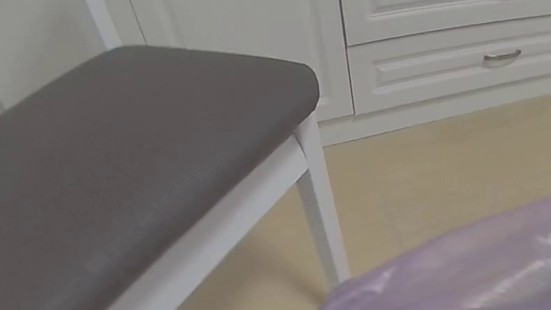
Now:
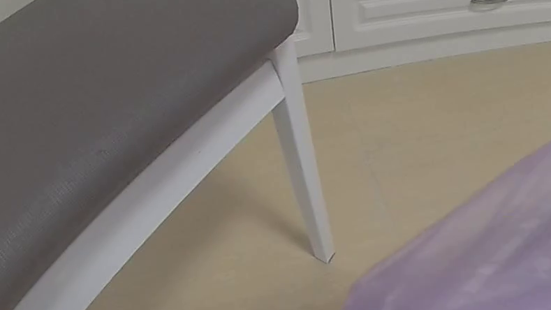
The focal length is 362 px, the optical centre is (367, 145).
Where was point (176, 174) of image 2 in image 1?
[207, 245]
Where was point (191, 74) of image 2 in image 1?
[221, 152]
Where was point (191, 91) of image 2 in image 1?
[221, 168]
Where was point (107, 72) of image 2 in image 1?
[141, 148]
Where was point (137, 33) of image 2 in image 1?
[168, 111]
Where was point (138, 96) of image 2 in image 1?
[172, 173]
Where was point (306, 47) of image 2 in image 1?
[327, 112]
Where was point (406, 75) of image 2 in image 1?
[425, 134]
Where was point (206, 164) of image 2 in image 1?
[235, 234]
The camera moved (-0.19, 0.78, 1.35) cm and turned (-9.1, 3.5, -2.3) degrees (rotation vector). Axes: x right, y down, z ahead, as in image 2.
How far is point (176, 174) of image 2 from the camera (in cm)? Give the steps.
In image 1: (207, 245)
Lens distortion: too large to triangulate
Depth by eye ≈ 23.0 cm
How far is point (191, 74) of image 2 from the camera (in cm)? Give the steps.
In image 1: (221, 152)
Lens distortion: too large to triangulate
Depth by eye ≈ 19.8 cm
